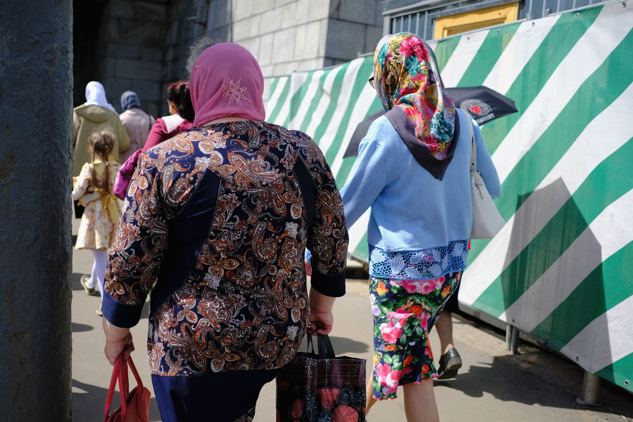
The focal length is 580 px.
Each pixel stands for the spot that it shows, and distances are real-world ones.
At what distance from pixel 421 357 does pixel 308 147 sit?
1217 mm

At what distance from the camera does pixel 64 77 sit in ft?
6.64

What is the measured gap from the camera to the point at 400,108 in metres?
2.49

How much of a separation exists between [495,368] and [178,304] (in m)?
2.83

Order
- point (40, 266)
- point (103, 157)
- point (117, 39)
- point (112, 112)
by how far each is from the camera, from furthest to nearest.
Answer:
point (117, 39)
point (112, 112)
point (103, 157)
point (40, 266)

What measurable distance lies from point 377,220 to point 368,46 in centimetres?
786

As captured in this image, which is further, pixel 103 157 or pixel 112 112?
pixel 112 112

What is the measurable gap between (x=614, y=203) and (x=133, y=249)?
266 cm

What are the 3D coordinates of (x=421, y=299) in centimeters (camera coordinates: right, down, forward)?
(46, 39, 255)

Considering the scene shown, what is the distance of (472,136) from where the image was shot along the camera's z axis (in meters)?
2.71

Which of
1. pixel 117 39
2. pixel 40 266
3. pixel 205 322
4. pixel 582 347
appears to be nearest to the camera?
pixel 205 322

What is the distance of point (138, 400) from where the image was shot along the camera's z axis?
1927 millimetres

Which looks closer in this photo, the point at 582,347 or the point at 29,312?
the point at 29,312

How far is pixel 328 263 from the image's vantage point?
2.02 meters

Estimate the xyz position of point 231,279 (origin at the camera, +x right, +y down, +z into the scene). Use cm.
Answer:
(-25, 20, 168)

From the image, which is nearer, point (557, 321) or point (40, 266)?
point (40, 266)

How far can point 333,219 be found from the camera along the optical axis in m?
1.96

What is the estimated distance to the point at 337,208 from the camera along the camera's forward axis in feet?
6.45

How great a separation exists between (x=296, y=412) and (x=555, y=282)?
2225 mm

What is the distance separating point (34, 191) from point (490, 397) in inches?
109

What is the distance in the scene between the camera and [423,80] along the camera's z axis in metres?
2.52

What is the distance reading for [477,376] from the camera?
3.74m

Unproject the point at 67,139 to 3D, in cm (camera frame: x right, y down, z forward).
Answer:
(-90, -26, 208)
